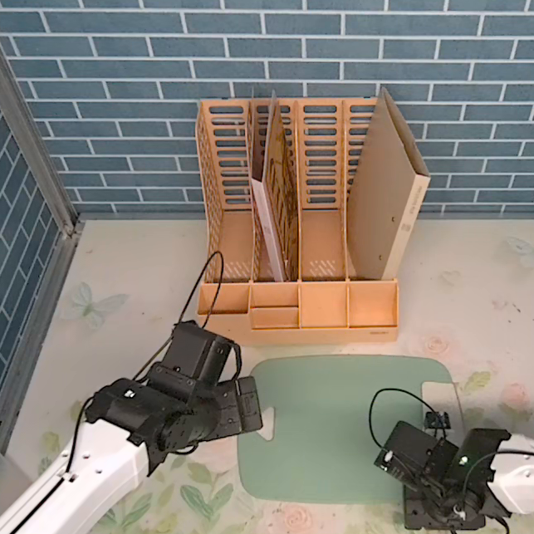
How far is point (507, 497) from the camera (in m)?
0.589
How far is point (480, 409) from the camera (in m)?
0.968
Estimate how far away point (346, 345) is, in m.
1.033
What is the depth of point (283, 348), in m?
1.034
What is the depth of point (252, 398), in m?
0.753
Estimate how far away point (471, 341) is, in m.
1.052
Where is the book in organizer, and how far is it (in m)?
(273, 196), 0.911 m
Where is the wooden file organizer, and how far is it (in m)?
(276, 218), 0.952 m
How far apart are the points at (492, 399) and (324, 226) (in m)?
0.464
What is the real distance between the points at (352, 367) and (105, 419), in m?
0.531
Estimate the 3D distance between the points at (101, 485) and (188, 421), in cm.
11.0
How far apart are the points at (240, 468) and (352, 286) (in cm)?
33.4
